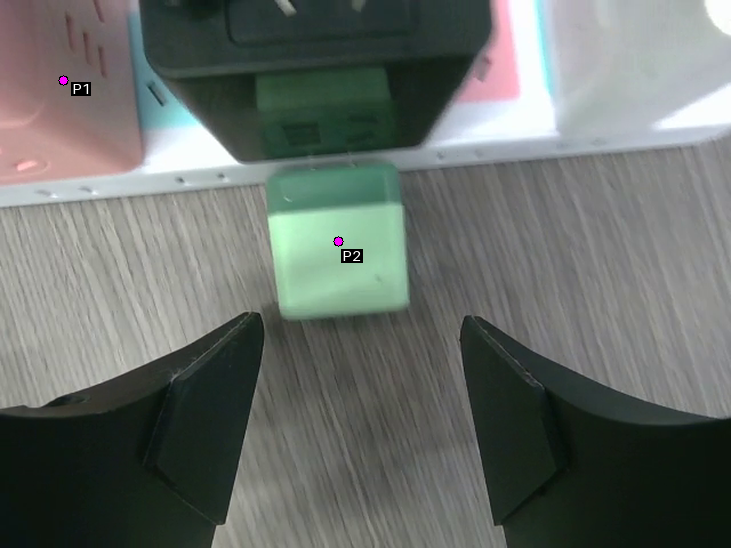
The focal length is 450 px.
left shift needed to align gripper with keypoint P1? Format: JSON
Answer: {"estimate": true}
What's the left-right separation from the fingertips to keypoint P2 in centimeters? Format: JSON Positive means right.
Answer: {"right_cm": -0.6}
